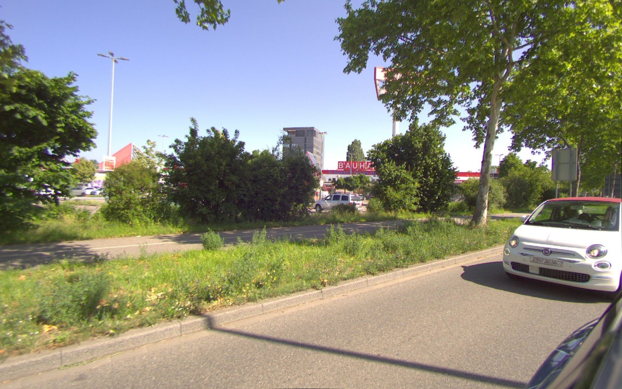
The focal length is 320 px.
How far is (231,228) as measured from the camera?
40.4 ft

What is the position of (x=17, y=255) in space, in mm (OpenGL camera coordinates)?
(-6313, -1355, -7019)

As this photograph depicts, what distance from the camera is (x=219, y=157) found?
43.9 feet

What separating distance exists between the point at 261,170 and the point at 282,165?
1.18 meters

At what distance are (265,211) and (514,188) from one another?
94.9 ft

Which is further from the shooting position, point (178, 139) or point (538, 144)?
point (538, 144)

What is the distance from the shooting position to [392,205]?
824 inches

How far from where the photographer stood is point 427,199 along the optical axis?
71.4 ft

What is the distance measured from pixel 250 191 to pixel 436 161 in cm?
1428

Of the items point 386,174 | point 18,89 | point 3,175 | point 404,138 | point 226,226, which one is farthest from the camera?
point 404,138

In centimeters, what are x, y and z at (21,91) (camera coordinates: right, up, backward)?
(-722, 241, -813)

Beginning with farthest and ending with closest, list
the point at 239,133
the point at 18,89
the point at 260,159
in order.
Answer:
1. the point at 260,159
2. the point at 239,133
3. the point at 18,89

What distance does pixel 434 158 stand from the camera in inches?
886

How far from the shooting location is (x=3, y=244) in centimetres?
824

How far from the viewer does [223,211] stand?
1315 centimetres

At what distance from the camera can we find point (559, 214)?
6803 millimetres

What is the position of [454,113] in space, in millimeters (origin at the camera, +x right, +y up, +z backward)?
(7857, 3915, -17051)

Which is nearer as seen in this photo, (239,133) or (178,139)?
(178,139)

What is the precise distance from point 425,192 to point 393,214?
171 inches

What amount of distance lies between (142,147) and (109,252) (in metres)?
24.5

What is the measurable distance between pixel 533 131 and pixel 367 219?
14.1 metres

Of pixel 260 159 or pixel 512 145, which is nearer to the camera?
pixel 260 159

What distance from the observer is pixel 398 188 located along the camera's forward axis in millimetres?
21346
